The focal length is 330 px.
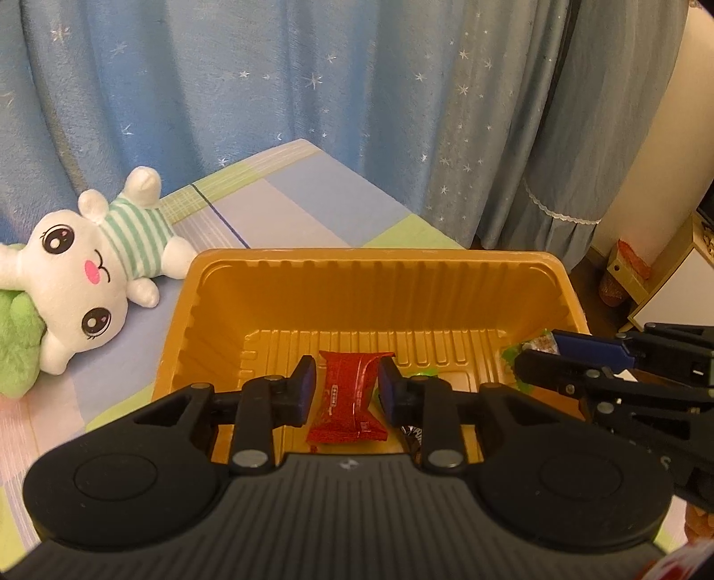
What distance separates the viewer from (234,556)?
0.035 m

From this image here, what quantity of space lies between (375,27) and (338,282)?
56.1 centimetres

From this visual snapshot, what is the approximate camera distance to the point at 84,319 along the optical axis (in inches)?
8.00

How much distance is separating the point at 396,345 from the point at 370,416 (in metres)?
0.069

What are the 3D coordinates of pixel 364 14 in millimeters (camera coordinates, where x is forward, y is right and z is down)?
(467, 30, -495)

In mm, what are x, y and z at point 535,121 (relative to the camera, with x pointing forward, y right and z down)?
(870, 610, -526)

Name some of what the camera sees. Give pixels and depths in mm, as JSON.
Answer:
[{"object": "green-striped shirt", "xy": [139, 236], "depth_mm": 248}, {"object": "red foil snack packet", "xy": [346, 402], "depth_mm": 195}, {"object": "ribbed golden plastic tray", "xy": [357, 263], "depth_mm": 218}, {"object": "patchwork-covered desk", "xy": [286, 210], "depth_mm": 354}]

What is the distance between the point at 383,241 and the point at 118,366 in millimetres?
274

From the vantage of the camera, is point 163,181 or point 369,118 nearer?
point 163,181

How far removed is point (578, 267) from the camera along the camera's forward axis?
4.187 feet

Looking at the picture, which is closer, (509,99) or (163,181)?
(163,181)

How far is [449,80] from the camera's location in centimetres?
79.2

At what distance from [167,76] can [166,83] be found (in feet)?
0.039

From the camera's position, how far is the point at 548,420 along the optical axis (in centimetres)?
7.2

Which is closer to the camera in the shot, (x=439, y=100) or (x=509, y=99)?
(x=439, y=100)

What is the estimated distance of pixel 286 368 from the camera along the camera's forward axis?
23.8cm

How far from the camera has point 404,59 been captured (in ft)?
1.742

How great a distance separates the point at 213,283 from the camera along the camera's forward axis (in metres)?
0.218
